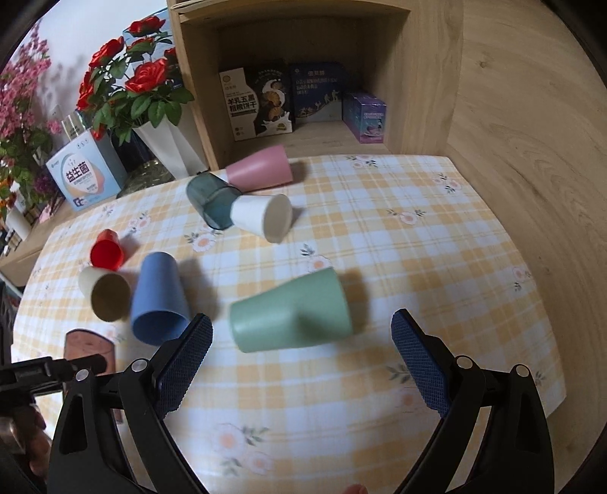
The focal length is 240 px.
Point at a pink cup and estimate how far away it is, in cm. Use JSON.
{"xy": [266, 168], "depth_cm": 36.6}
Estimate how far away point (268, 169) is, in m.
0.367
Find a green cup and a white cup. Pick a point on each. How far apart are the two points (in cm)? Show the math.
Green cup: at (306, 311), depth ≈ 18.9 cm
White cup: at (266, 217), depth ≈ 28.5 cm
Gap in the image plane ≈ 10.3 cm
Depth gap = 28.5 − 18.9 = 9.6 cm
Straight-line distance = √(gap in the image plane² + depth gap²) = √(10.3² + 9.6²) = 14.1 cm
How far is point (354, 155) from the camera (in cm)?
46.8
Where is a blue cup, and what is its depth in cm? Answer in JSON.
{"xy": [159, 309], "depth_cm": 19.4}
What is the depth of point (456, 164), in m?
0.428
